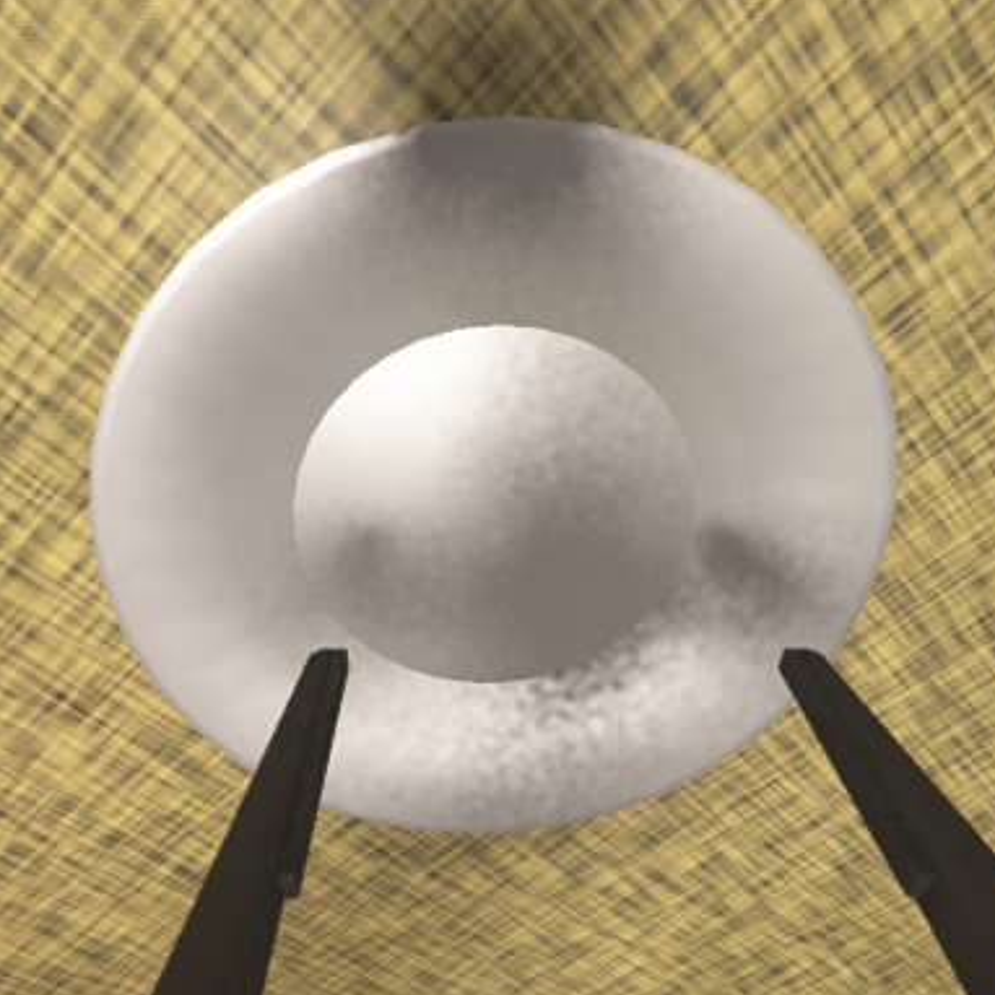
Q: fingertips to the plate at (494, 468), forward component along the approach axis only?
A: about 5.4 centimeters
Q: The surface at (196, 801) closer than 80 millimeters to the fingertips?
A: no
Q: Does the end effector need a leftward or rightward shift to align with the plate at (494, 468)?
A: left
